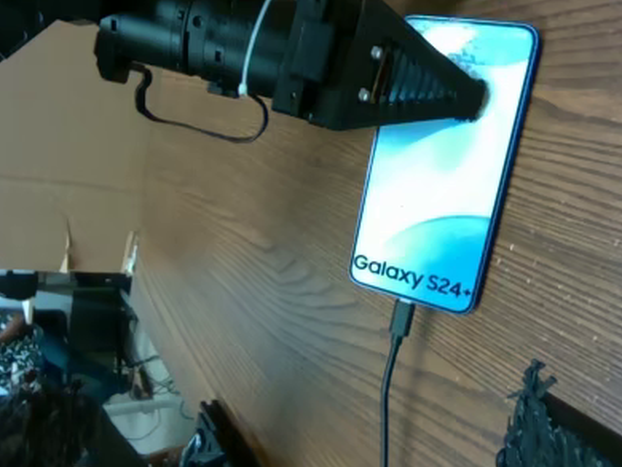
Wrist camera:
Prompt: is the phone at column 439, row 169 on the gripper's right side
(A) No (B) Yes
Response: B

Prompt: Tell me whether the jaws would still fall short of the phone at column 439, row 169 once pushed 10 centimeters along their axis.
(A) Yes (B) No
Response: A

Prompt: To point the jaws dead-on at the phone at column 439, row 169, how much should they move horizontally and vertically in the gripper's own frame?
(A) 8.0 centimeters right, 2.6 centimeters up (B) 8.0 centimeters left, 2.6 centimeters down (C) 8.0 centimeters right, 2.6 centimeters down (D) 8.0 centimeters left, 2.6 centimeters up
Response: C

